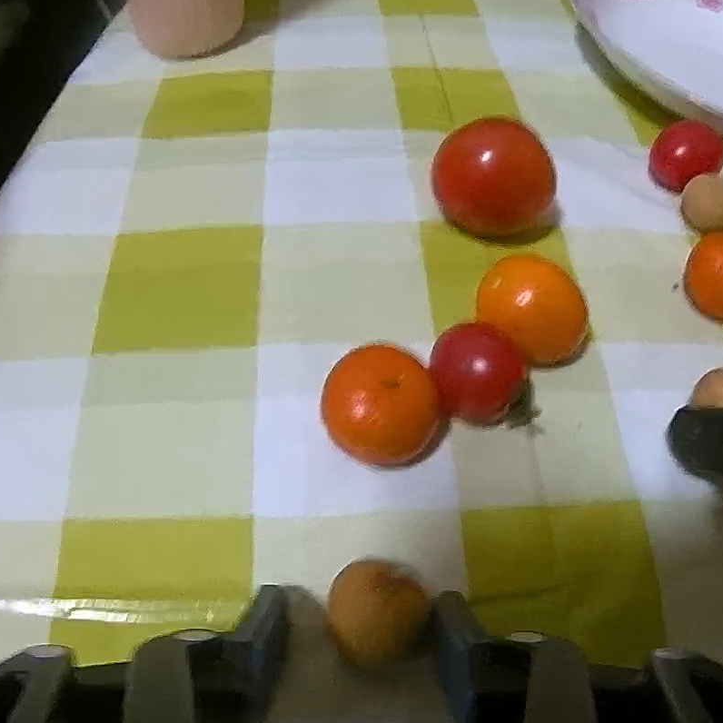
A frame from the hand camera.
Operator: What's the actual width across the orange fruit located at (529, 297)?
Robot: Somewhere near 3.7 cm.
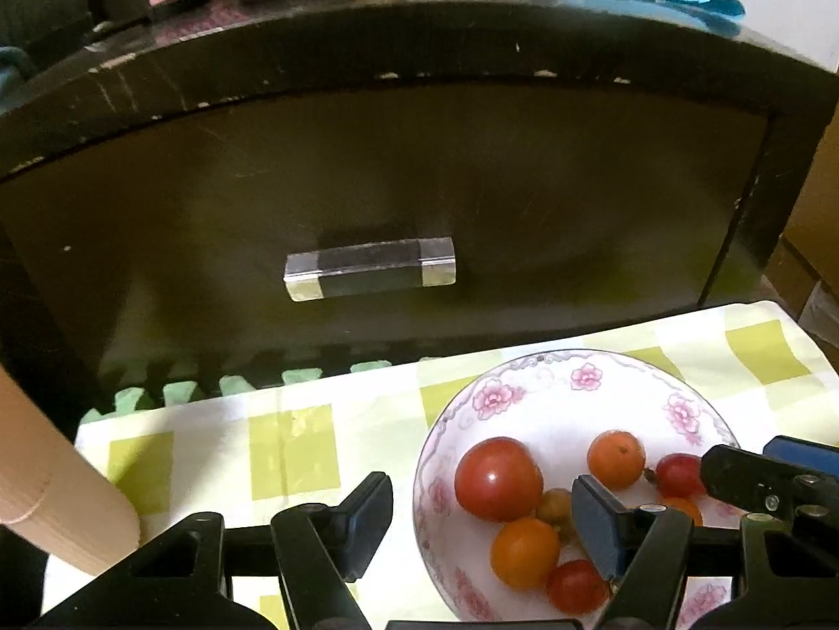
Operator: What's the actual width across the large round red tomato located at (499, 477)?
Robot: Somewhere near 4.3 cm.
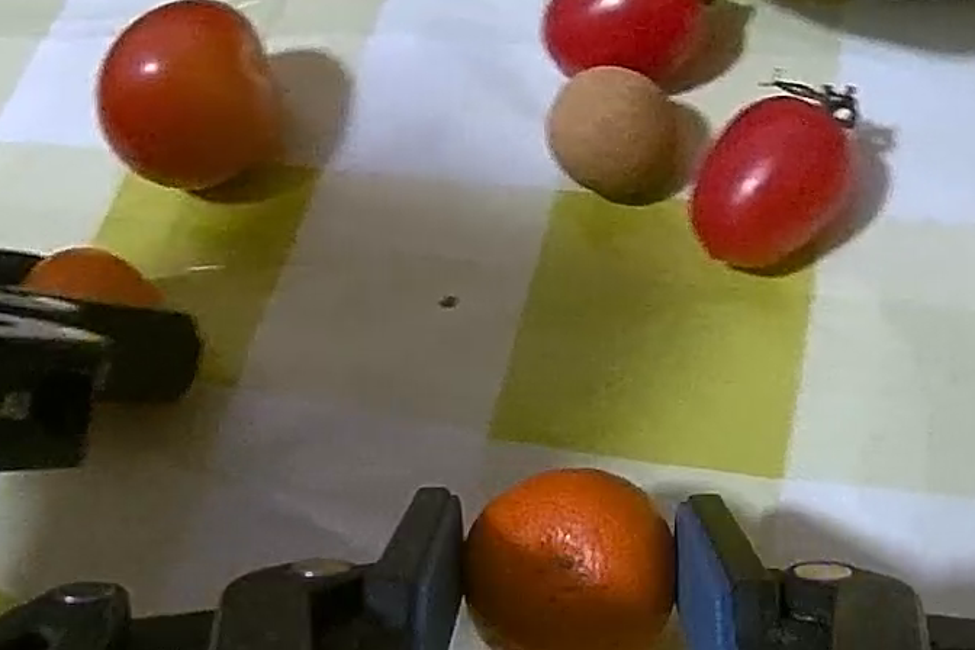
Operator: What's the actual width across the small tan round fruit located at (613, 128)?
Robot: Somewhere near 2.7 cm.
